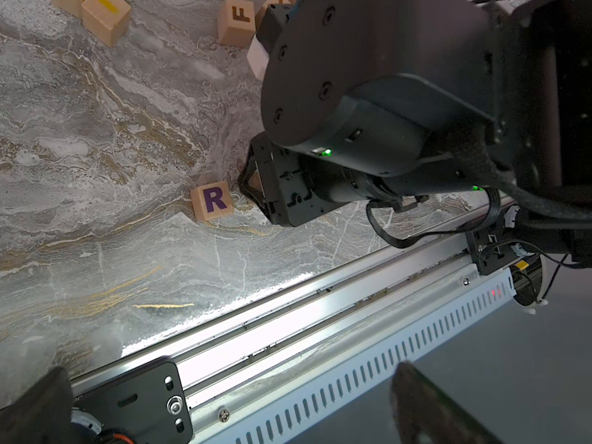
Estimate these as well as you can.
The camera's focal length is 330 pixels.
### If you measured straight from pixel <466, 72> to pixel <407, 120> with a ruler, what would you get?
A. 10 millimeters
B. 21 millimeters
B. 21 millimeters

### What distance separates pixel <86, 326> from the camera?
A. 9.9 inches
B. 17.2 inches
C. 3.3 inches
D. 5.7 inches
A. 9.9 inches

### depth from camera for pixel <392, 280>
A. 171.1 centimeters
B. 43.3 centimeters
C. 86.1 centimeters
B. 43.3 centimeters

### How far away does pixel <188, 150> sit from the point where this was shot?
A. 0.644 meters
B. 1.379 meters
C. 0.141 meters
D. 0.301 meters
D. 0.301 meters

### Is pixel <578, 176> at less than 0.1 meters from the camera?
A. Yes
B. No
B. No

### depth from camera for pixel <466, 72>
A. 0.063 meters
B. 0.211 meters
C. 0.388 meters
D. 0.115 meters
D. 0.115 meters

